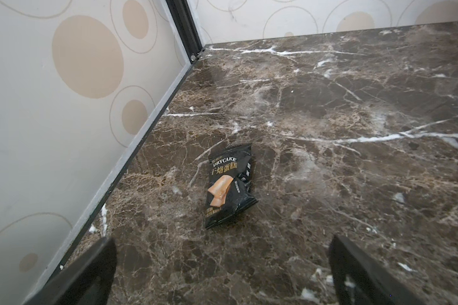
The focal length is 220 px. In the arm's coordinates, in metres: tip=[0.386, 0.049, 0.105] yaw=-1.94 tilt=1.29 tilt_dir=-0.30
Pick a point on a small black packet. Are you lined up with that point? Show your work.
Small black packet: pixel (230, 199)
Going straight down, the gripper lands at: (255, 298)
Offset right in the picture ≈ -0.012 m
Offset up in the picture ≈ 0.065 m
Picture right, in the arm's axes = (cos(yaw), sin(yaw)) = (cos(-1.94), sin(-1.94)) = (-0.361, -0.933)
Picture up, in the arm's axes = (-sin(yaw), cos(yaw)) = (0.933, -0.361)
Move = offset right × picture right + offset up × picture up = -0.012 × (-0.361, -0.933) + 0.065 × (0.933, -0.361) = (0.065, -0.012) m
Target = tip + move = (0.386, 0.049) + (0.065, -0.012) = (0.451, 0.037) m
Distance to move = √(0.065² + (-0.012)²) = 0.066 m
Lined up (within 0.02 m)? 0.066 ≥ 0.02, so no
